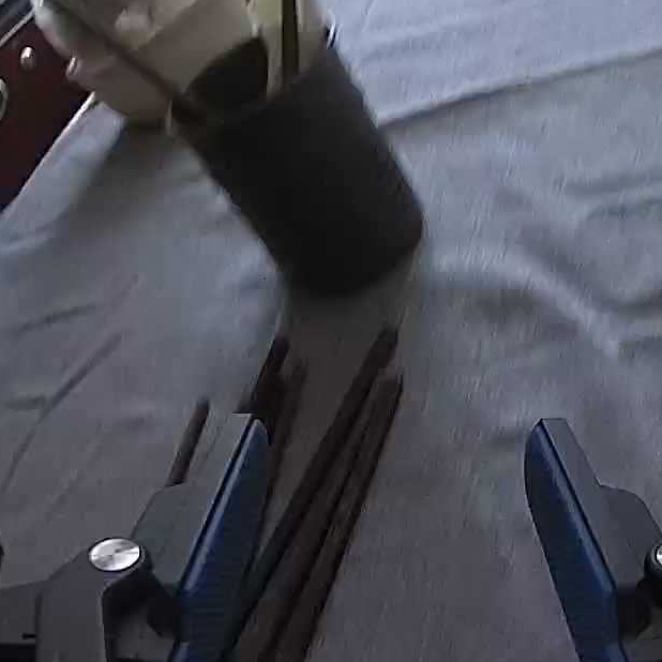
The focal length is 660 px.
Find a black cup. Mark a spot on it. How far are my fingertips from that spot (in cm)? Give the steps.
Where the fingertips would meet: pixel (394, 438), depth ≈ 12.9 cm
Black cup: pixel (303, 161), depth ≈ 24.9 cm
Forward = object depth - fingertip depth = 24.9 - 12.9 = 12.0 cm
Right of the fingertips ≈ -3.4 cm
Down from the fingertips ≈ -7.3 cm
Straight-line distance = √(forward² + right² + down²) = √(12.0² + (-3.4)² + (-7.3)²) = 14.5 cm
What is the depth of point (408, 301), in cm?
27.6
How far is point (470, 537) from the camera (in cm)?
19.3
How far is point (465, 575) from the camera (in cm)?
18.4
